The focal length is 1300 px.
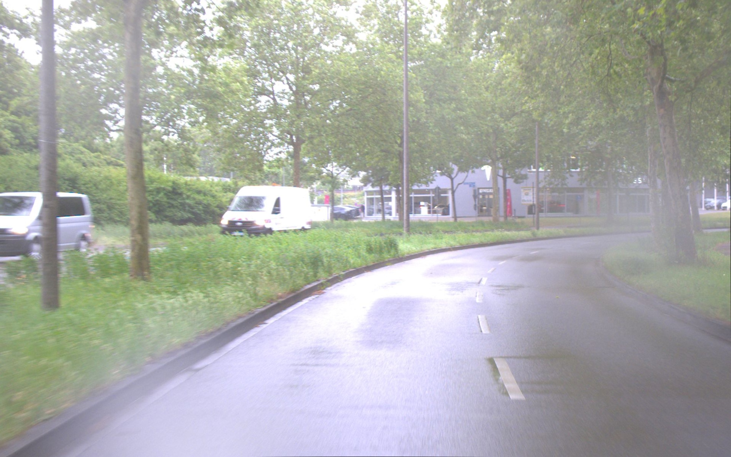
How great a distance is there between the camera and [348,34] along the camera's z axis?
71.3 meters

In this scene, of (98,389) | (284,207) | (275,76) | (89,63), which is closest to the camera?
(98,389)

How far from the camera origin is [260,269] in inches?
871

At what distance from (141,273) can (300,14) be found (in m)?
46.8

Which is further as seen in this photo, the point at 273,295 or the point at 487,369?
the point at 273,295

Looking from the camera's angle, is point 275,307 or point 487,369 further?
point 275,307

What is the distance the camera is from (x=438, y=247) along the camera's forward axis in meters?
46.4

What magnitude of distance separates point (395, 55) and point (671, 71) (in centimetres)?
3954

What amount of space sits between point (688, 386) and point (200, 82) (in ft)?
143

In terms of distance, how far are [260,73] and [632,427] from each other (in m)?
59.1

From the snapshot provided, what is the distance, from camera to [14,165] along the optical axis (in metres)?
58.9

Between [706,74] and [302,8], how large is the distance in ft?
122

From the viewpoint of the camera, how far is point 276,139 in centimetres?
6763

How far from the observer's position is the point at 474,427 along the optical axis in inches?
366

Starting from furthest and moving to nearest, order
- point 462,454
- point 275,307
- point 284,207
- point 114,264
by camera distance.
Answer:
point 284,207 → point 114,264 → point 275,307 → point 462,454

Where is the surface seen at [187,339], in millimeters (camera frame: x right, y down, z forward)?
(-1714, 1124, 12735)

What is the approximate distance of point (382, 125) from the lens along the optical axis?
70.9 metres

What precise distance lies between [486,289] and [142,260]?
6.59 meters

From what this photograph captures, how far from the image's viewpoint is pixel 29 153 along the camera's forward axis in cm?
6141

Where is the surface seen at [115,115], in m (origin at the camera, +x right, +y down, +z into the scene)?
(-9.93, -4.31, 52.30)

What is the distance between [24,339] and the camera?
12003mm

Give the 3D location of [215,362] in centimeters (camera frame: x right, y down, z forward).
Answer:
(-146, 136, 1290)

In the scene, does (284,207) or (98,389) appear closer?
(98,389)
